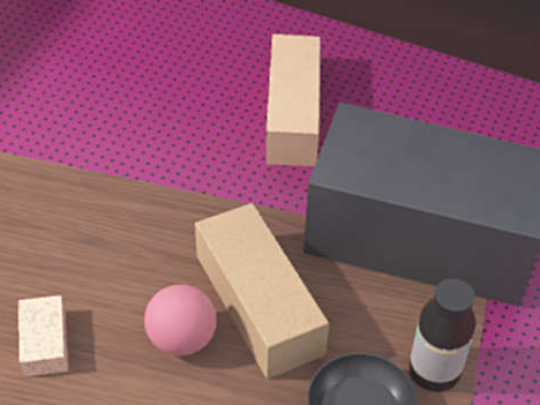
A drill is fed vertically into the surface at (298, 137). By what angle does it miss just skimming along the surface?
2°

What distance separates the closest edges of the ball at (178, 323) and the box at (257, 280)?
0.018 meters

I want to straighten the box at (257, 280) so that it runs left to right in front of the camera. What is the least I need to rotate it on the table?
64°

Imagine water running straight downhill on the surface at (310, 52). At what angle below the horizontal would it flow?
0°

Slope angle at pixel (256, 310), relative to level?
1°

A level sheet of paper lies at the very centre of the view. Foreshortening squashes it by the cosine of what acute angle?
42°

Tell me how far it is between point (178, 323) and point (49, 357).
0.105 meters

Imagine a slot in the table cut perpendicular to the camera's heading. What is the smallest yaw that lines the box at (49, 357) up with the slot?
81°

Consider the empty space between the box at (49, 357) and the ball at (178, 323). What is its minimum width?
0.064 meters

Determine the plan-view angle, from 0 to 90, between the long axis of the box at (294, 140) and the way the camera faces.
1°

